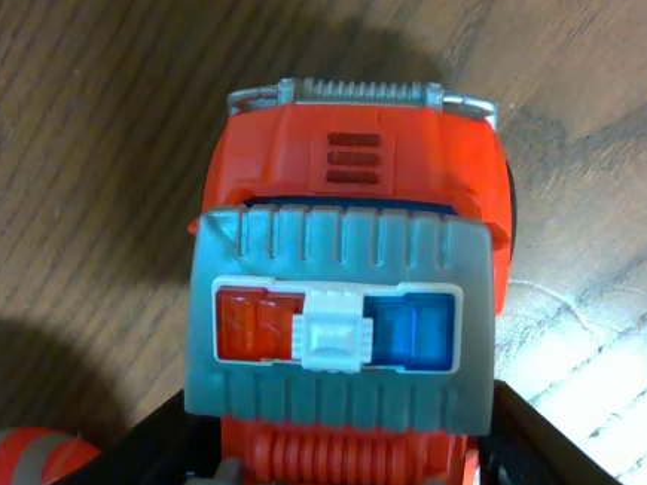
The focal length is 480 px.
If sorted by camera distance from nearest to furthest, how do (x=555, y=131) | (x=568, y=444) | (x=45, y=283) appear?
(x=568, y=444) < (x=555, y=131) < (x=45, y=283)

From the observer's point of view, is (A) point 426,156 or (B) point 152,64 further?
(B) point 152,64

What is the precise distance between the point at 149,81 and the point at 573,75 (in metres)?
0.104

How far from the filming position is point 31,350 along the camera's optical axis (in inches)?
5.67

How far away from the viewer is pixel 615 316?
0.124 metres

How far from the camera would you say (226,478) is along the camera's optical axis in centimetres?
7.1

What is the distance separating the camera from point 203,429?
7.9 cm

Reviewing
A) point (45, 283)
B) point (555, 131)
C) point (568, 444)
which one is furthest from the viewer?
point (45, 283)

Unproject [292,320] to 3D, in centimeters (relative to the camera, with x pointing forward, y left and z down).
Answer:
(7.1, 0.4, 1.1)

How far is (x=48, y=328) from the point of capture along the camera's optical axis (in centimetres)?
14.2

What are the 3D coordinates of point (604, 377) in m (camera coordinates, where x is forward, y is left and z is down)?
(0.128, -0.077, 0.037)

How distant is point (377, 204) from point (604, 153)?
0.074 meters

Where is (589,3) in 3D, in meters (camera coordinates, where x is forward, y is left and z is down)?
(0.108, -0.062, -0.055)

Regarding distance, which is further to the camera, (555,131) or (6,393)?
(6,393)

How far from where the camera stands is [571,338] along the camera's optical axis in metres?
0.126

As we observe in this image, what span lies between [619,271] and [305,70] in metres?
0.095

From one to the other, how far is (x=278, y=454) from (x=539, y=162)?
0.299 feet

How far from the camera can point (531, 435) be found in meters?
0.071

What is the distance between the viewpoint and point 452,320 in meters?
0.070

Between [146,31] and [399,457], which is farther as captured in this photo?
[146,31]

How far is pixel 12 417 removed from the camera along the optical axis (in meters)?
0.150

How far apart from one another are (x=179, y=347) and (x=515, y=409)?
95mm

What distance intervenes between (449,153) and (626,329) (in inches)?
3.29
